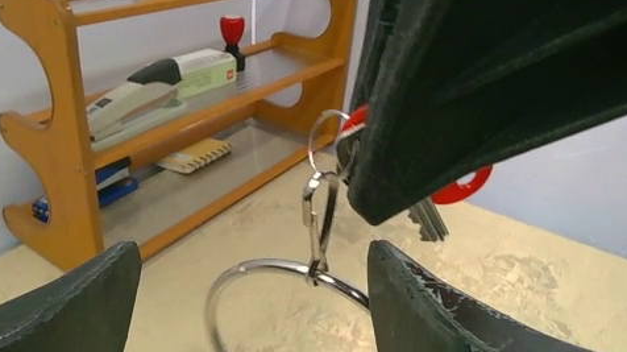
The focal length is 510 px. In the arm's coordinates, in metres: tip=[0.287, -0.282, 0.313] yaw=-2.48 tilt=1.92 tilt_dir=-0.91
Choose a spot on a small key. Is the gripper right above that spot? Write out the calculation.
Small key: pixel (424, 214)
Going straight down, the gripper lands: below the picture
Offset right in the picture ≈ 0.049 m
Offset up in the picture ≈ 0.001 m
Picture right, in the arm's axes = (cos(yaw), sin(yaw)) = (cos(-2.48), sin(-2.48)) = (-0.789, -0.614)
Picture up, in the arm's axes = (-sin(yaw), cos(yaw)) = (0.614, -0.789)
Move = offset right × picture right + offset up × picture up = 0.049 × (-0.789, -0.614) + 0.001 × (0.614, -0.789) = (-0.038, -0.031) m
Goal = tip + move = (0.287, -0.282) + (-0.038, -0.031) = (0.249, -0.313) m
Length of the move = √((-0.038)² + (-0.031)²) = 0.049 m
Lined up (within 0.02 m)? 0.049 ≥ 0.02, so no
